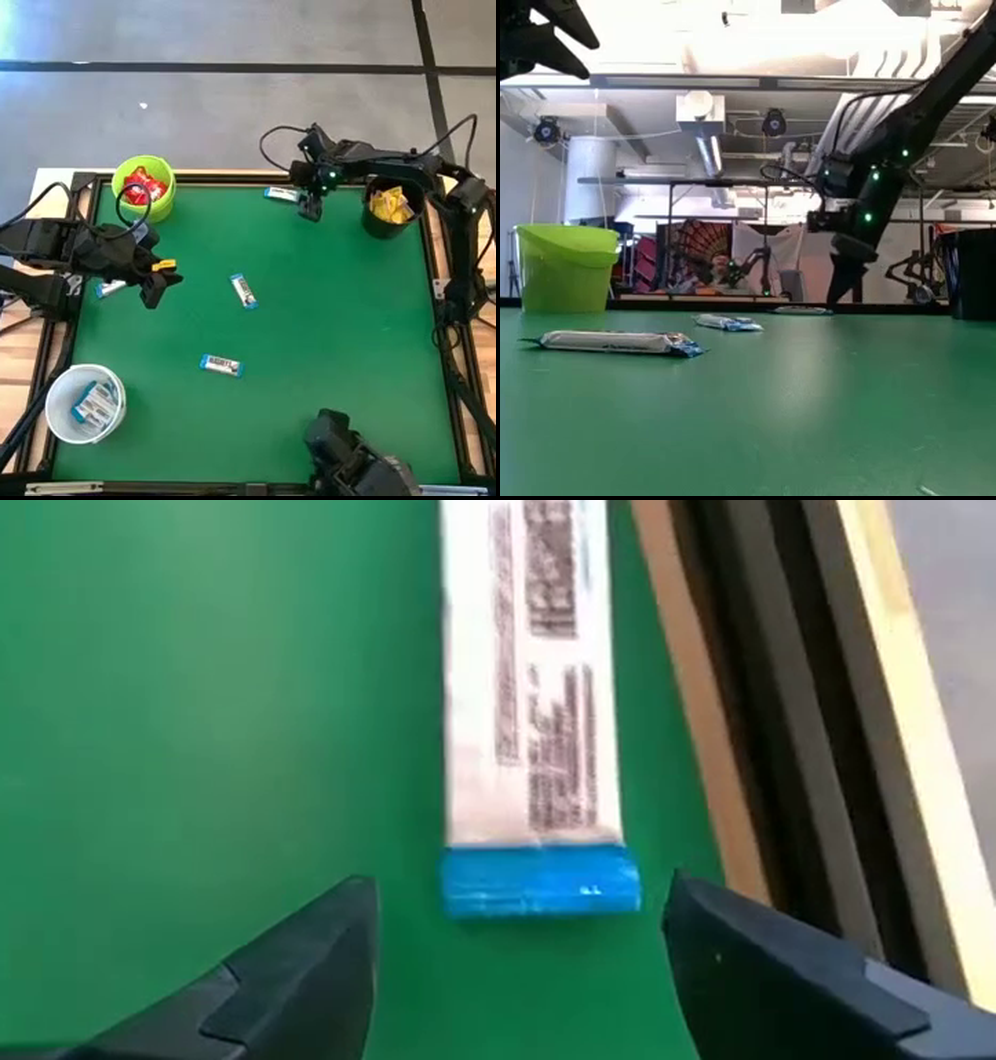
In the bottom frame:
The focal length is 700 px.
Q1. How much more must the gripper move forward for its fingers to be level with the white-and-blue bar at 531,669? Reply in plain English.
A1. The white-and-blue bar at 531,669 lies ahead of the gripper tips, along the gripper axis, by 0.025 metres.

